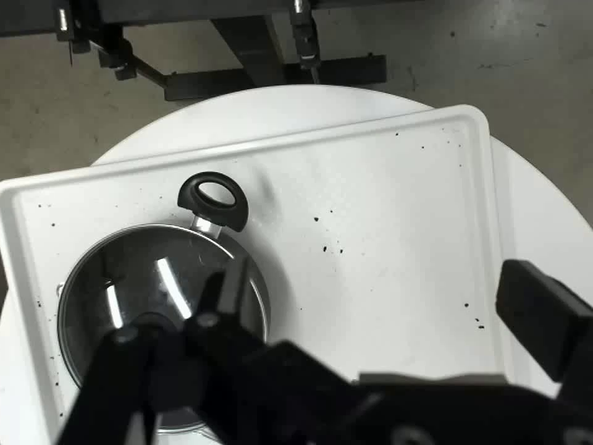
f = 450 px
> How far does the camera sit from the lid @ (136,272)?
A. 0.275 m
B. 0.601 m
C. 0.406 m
B
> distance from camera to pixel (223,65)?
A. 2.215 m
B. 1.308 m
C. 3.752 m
B
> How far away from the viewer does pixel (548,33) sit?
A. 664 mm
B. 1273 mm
B
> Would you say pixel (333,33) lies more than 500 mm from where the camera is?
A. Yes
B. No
A
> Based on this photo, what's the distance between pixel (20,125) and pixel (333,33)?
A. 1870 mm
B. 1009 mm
B
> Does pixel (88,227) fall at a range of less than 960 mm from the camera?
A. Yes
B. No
A
